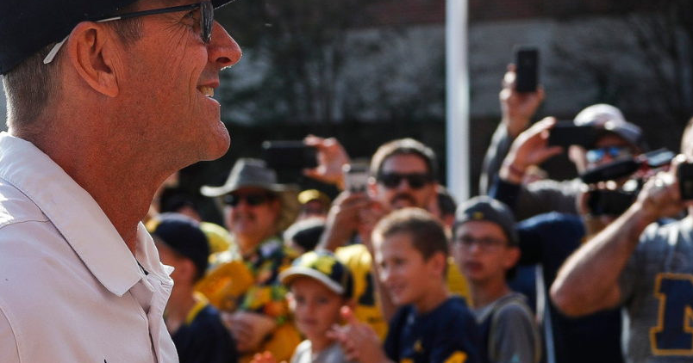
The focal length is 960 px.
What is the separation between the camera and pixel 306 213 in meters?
7.14

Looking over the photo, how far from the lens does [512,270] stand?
4457 mm

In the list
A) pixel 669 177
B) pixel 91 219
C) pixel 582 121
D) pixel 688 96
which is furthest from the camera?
pixel 688 96

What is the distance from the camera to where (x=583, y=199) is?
4.51 meters

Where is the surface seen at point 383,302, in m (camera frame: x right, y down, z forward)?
(0.17, 0.57, 4.58)

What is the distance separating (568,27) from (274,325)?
34.5 feet

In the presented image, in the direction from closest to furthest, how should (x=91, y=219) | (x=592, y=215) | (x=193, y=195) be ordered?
1. (x=91, y=219)
2. (x=592, y=215)
3. (x=193, y=195)

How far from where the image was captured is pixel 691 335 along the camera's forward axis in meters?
3.70

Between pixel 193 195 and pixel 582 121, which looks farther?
pixel 193 195

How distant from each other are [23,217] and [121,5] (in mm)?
325

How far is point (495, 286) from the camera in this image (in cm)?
423

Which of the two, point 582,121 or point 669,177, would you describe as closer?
point 669,177

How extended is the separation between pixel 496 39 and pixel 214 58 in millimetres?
13682

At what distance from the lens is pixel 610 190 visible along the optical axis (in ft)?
13.9

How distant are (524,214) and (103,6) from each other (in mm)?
4279

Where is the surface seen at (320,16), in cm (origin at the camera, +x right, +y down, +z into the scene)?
(-40, -252, 1458)

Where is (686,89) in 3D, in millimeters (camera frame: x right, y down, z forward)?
(4859, -1314, 13800)

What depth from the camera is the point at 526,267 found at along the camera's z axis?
17.1 feet

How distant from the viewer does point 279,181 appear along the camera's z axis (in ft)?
32.6

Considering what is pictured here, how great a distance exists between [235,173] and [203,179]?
29.5ft

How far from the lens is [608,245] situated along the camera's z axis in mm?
3787

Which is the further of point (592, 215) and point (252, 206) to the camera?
point (252, 206)

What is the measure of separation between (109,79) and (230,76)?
13.9m
